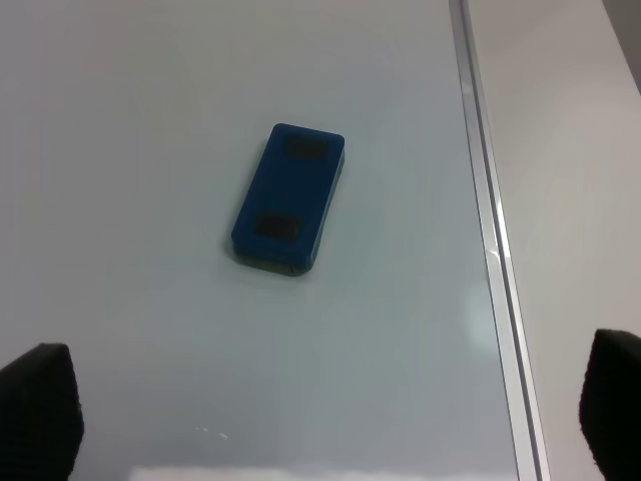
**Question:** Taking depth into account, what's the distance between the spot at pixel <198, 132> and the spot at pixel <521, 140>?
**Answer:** Straight line: 10.4in.

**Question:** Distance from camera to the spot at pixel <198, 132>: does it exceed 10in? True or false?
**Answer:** True

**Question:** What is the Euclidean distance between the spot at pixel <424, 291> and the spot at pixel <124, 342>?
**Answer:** They're about 7.8in apart.

